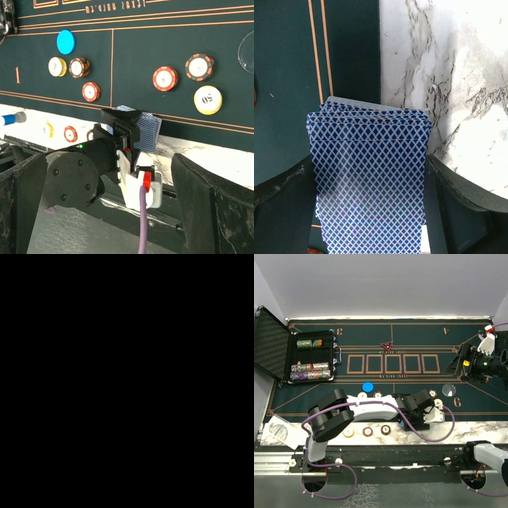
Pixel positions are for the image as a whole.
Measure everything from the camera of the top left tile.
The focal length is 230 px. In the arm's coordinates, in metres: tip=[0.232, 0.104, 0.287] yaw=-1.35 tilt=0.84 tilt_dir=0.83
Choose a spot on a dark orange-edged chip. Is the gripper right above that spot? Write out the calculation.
Dark orange-edged chip: pixel (199, 66)
Where the gripper would land: (203, 110)
Gap right in the picture ≈ -0.010 m
Gap up in the picture ≈ 0.066 m
Picture right, in the arm's axes = (cos(yaw), sin(yaw)) = (cos(-1.35), sin(-1.35)) = (0.219, -0.976)
Picture up, in the arm's axes = (-sin(yaw), cos(yaw)) = (0.976, 0.219)
Move = gap right × picture right + gap up × picture up = -0.010 × (0.219, -0.976) + 0.066 × (0.976, 0.219) = (0.062, 0.024) m
Target = tip + move = (0.232, 0.104) + (0.062, 0.024) = (0.294, 0.128) m
Distance to move = √(0.062² + 0.024²) = 0.066 m
Lined up (within 0.02 m)? 0.066 ≥ 0.02, so no
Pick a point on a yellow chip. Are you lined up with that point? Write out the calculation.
Yellow chip: pixel (208, 99)
Where the gripper would land: (203, 110)
Gap right in the picture ≈ 0.006 m
Gap up in the picture ≈ 0.016 m
Picture right, in the arm's axes = (cos(yaw), sin(yaw)) = (cos(-1.35), sin(-1.35)) = (0.219, -0.976)
Picture up, in the arm's axes = (-sin(yaw), cos(yaw)) = (0.976, 0.219)
Move = gap right × picture right + gap up × picture up = 0.006 × (0.219, -0.976) + 0.016 × (0.976, 0.219) = (0.017, -0.002) m
Target = tip + move = (0.232, 0.104) + (0.017, -0.002) = (0.249, 0.102) m
Distance to move = √(0.017² + (-0.002)²) = 0.017 m
Lined up (within 0.02 m)? 0.017 < 0.02, so yes
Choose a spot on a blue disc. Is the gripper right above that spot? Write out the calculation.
Blue disc: pixel (65, 41)
Where the gripper would land: (203, 110)
Gap right in the picture ≈ -0.296 m
Gap up in the picture ≈ 0.130 m
Picture right, in the arm's axes = (cos(yaw), sin(yaw)) = (cos(-1.35), sin(-1.35)) = (0.219, -0.976)
Picture up, in the arm's axes = (-sin(yaw), cos(yaw)) = (0.976, 0.219)
Move = gap right × picture right + gap up × picture up = -0.296 × (0.219, -0.976) + 0.130 × (0.976, 0.219) = (0.062, 0.317) m
Target = tip + move = (0.232, 0.104) + (0.062, 0.317) = (0.294, 0.421) m
Distance to move = √(0.062² + 0.317²) = 0.323 m
Lined up (within 0.02 m)? 0.323 ≥ 0.02, so no
